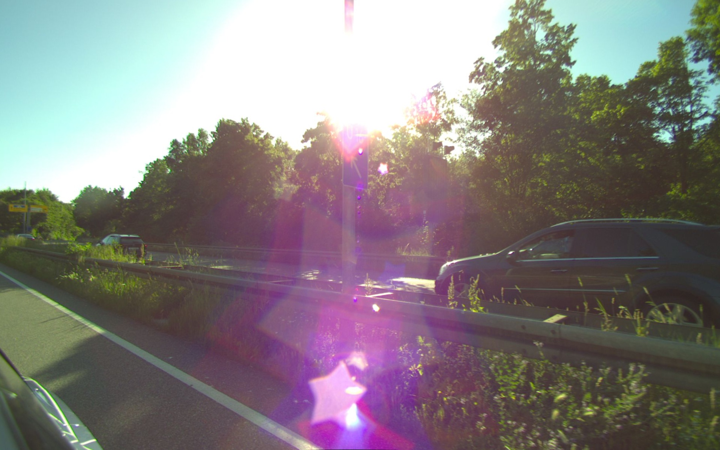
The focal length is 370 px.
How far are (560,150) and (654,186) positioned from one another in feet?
59.4

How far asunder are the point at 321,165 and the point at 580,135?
13861mm

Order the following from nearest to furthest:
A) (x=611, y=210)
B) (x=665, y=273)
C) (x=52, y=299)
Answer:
(x=665, y=273)
(x=52, y=299)
(x=611, y=210)

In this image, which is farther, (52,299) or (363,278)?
(363,278)

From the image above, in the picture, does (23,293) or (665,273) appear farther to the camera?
(23,293)

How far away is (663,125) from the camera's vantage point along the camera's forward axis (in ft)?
76.8

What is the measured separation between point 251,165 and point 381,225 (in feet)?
54.9

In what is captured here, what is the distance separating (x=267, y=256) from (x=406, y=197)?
25.5 metres

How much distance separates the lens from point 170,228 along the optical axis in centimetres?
5820

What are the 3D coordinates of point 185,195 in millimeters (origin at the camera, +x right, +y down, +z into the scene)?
(-25872, -4254, 57449)

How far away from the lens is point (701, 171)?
2055cm

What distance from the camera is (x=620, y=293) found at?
5.19 m

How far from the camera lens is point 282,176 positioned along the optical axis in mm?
35985

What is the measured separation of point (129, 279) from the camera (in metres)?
8.51

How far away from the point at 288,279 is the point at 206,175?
26.9 meters

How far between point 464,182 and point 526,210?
9.67 ft

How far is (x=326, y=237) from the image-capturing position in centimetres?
2453

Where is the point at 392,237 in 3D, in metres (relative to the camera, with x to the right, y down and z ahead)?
(2.25, 0.82, 22.45)

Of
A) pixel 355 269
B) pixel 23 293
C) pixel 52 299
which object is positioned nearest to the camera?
pixel 52 299

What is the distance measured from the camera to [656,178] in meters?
24.3

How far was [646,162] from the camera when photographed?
25.5 meters

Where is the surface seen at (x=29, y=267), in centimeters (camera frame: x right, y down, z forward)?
(-1224, 159, 1410)

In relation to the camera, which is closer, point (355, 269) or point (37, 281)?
point (37, 281)
